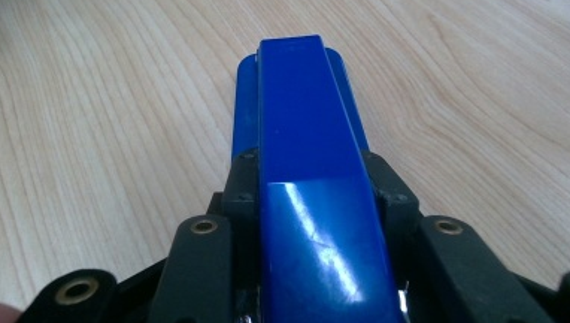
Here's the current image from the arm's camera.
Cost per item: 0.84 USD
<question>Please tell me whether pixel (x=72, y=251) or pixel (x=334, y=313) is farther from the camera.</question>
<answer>pixel (x=72, y=251)</answer>
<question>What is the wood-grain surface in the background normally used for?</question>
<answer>Putting things on</answer>
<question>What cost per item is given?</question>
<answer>The cost per item is given as 0.84 USD.</answer>
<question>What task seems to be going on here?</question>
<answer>A gripper seems to be grasping a glossy blue object on a table.</answer>
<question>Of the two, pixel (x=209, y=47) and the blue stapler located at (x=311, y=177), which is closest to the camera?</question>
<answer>the blue stapler located at (x=311, y=177)</answer>
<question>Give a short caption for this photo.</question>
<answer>Blue object between black gripper fingers</answer>
